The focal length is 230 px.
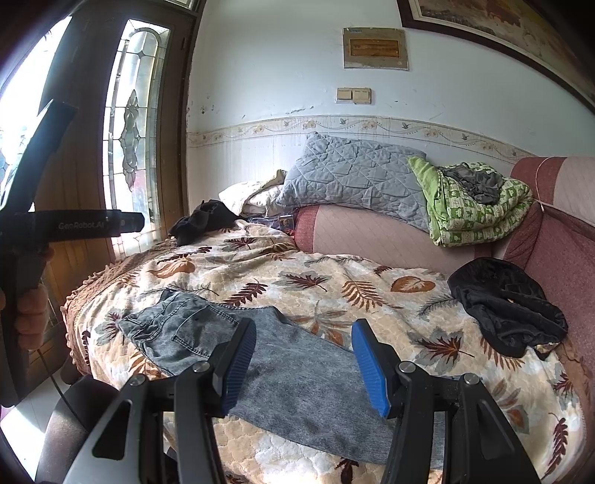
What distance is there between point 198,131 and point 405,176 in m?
1.33

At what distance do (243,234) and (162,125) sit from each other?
0.94 m

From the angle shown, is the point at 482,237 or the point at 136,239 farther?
the point at 136,239

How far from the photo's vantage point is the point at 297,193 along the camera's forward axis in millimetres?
873

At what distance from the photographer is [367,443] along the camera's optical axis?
0.689ft

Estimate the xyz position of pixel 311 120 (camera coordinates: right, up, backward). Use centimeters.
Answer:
(4.7, 72.8, -100.4)

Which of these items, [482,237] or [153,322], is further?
[482,237]

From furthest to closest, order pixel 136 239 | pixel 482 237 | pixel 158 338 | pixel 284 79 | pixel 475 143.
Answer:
pixel 136 239 → pixel 284 79 → pixel 475 143 → pixel 482 237 → pixel 158 338

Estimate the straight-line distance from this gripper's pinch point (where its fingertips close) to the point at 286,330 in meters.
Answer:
0.30

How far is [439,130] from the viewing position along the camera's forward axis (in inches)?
31.21

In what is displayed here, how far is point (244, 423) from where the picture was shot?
0.25 metres

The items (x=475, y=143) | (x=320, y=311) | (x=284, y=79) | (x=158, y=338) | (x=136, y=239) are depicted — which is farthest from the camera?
(x=136, y=239)

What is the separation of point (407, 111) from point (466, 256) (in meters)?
0.71

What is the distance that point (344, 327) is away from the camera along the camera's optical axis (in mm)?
458

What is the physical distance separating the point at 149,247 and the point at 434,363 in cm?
146.3

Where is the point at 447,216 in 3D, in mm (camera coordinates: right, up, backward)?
(459, 146, -603)

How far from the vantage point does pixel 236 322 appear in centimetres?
41.4

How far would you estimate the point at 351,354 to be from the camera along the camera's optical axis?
1.188ft

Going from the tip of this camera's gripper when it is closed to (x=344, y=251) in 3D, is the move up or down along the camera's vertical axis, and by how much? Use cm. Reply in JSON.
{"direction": "up", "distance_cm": 7.9}

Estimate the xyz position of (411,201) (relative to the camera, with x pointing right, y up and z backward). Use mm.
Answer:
(381, 211, -711)

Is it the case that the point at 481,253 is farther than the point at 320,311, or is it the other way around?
the point at 481,253

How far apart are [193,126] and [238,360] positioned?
163.5 centimetres

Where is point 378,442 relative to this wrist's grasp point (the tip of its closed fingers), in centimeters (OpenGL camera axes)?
(9.4, -18.6, -7.8)

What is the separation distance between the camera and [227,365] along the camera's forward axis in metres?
0.08

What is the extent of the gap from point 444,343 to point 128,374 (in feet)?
2.05

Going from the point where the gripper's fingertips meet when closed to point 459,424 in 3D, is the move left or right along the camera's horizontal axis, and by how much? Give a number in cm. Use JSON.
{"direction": "right", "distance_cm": 5.3}

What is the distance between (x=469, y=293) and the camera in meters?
0.47
